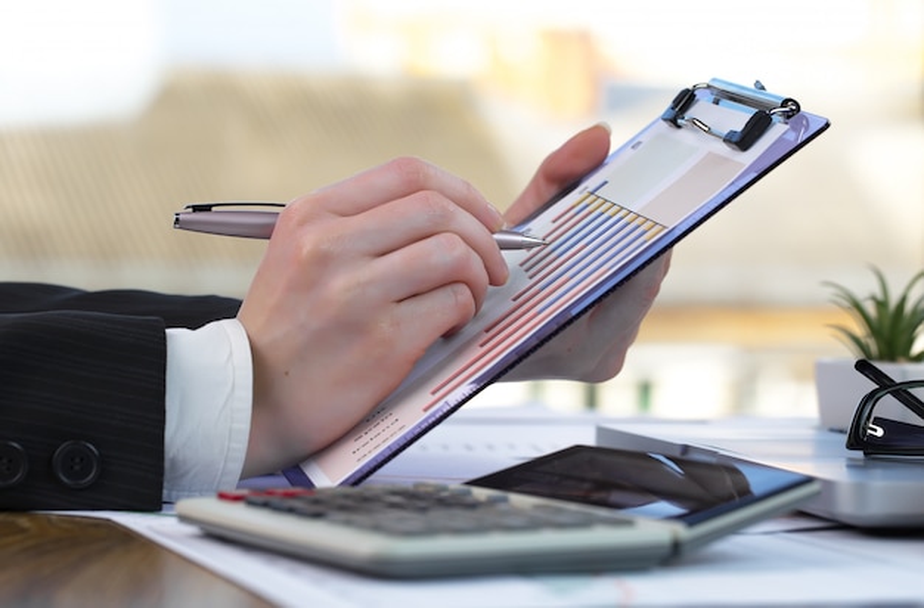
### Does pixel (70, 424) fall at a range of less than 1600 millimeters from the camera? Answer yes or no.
Yes

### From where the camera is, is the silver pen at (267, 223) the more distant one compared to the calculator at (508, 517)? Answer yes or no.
Yes

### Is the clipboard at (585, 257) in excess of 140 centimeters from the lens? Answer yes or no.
No

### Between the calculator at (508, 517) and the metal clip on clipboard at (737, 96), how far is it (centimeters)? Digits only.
28.7

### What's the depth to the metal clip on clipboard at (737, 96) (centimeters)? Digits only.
83.3

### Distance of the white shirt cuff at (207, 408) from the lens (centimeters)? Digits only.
77.5

